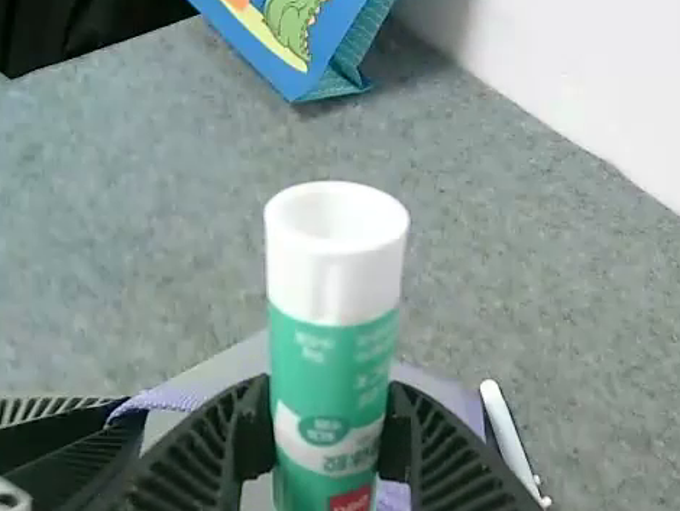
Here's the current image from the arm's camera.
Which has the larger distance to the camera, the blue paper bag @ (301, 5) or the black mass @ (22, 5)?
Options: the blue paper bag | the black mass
the black mass
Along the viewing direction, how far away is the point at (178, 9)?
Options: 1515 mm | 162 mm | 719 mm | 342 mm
719 mm
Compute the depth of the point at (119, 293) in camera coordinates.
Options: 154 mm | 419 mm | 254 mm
419 mm
